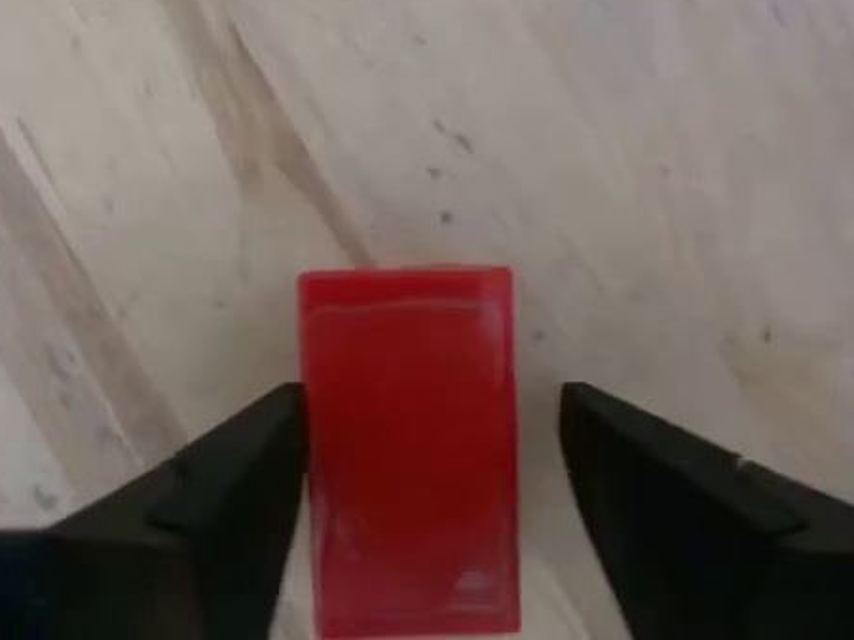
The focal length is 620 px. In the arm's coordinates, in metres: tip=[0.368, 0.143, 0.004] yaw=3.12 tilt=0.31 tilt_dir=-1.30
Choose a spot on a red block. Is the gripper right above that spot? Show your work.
Red block: pixel (408, 452)
Where the gripper would land: (432, 406)
Gap right in the picture ≈ -0.004 m
Gap up in the picture ≈ -0.006 m
Picture right, in the arm's axes = (cos(yaw), sin(yaw)) = (cos(3.12), sin(3.12)) = (-1.000, 0.022)
Picture up, in the arm's axes = (-sin(yaw), cos(yaw)) = (-0.022, -1.000)
Move = gap right * picture right + gap up * picture up = -0.004 * (-1.000, 0.022) + (-0.006) * (-0.022, -1.000) = (0.004, 0.006) m
New position = tip + move = (0.368, 0.143) + (0.004, 0.006) = (0.372, 0.149) m
Distance to move = sqrt(0.004^2 + 0.006^2) = 0.007 m
Lined up (within 0.02 m)? 0.007 < 0.02, so yes
